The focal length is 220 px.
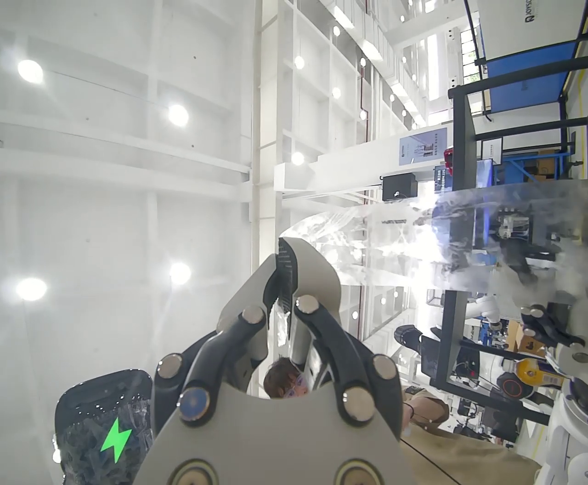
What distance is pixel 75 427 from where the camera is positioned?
0.30 meters

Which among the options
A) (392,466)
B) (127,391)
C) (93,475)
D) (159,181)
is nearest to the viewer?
(392,466)

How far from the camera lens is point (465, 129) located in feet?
1.69

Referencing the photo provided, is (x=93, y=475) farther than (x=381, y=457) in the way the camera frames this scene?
Yes

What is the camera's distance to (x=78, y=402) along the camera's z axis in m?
0.33

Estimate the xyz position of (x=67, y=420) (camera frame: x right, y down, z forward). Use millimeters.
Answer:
(-328, 257, 307)

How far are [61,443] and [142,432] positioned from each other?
0.365 ft

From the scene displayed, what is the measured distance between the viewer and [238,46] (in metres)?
3.60

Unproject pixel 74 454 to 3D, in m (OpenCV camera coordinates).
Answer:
(-0.297, 0.287, 0.280)

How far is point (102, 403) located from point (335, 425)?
1.506 ft

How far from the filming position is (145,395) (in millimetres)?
367

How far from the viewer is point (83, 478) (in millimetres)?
264

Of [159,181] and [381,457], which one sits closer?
[381,457]

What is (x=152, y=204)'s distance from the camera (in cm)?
300.4

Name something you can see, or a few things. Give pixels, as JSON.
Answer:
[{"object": "clear plastic strip", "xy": [412, 238]}]

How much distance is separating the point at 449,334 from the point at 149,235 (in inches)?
133.12

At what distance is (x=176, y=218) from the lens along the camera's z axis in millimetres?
3204

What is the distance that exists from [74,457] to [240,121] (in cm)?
428.0
